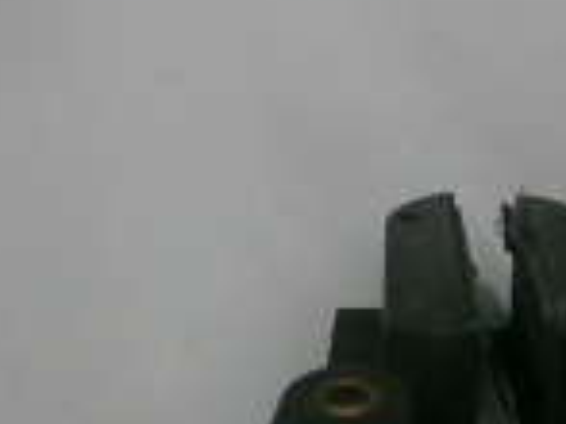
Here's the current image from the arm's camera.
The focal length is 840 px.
Kindly provide the distance between the point at (x=82, y=102) and the point at (x=109, y=418). Report lengths in inches. Roughly is fine. Reply in plain English.
I'd say 2 inches.
Is the point at (x=417, y=186) at a shallower depth than the point at (x=82, y=102)? Yes or no?
yes
How far is the point at (x=494, y=82) from me, looking through this camera? Report lengths in inches. Roughly is fine. Reply in plain English.
It's roughly 5 inches from the lens.
how far is it the point at (x=417, y=186) to the point at (x=152, y=379)
Report lengths in inches. Roughly is fine. Reply in plain English.
Close to 2 inches.
What's the camera depth reading for the point at (x=159, y=271)? Report lengths in inches. Roughly is fine. Reply in plain English.
Roughly 5 inches.
Estimate the distance from the camera to the point at (x=198, y=360). Report lengths in inches. Roughly is fine. Reply in plain English.
Roughly 5 inches from the viewpoint.
Estimate the distance from the camera to the point at (x=109, y=418). Report lengths in inches. Roughly is fine. Reply in plain English.
It's roughly 5 inches from the lens.
